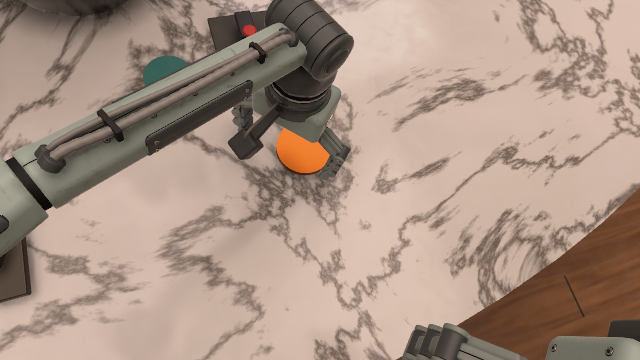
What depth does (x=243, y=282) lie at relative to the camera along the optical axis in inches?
20.73

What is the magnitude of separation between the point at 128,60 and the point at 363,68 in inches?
14.04

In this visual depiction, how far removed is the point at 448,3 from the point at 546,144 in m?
0.30

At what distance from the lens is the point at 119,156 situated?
251 millimetres

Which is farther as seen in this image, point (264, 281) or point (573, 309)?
point (573, 309)

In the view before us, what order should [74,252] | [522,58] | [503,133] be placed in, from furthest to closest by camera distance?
[522,58] → [503,133] → [74,252]

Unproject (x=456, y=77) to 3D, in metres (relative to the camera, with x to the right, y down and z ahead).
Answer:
(0.228, -0.171, 0.691)

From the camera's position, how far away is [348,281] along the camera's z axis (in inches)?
21.58

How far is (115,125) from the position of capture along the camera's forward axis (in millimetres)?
240

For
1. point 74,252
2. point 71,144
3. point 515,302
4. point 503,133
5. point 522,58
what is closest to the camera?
point 71,144

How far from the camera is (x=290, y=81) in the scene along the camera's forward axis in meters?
0.37

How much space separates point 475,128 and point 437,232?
0.627 ft

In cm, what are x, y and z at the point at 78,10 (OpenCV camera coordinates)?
(-35.0, -24.6, 59.9)

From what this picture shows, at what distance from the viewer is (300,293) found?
20.99 inches

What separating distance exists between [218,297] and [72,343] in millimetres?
168

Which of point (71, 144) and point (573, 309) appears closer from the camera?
point (71, 144)

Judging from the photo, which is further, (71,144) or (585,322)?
(585,322)

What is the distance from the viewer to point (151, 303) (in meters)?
0.50

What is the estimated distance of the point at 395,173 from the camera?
0.61 meters

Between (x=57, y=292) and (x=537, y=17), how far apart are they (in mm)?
883

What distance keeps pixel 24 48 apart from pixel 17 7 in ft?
0.24

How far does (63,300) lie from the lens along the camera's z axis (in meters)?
0.49

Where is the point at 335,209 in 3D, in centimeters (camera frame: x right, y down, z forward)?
(2.2, 4.1, 57.9)
